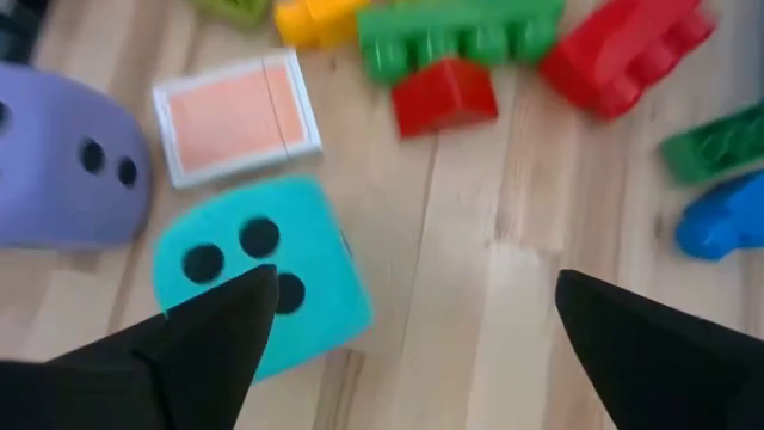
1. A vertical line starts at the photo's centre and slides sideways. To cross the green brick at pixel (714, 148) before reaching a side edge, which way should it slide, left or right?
right
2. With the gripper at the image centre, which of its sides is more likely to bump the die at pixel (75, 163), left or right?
left
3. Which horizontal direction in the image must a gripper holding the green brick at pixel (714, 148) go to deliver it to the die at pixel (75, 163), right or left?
left
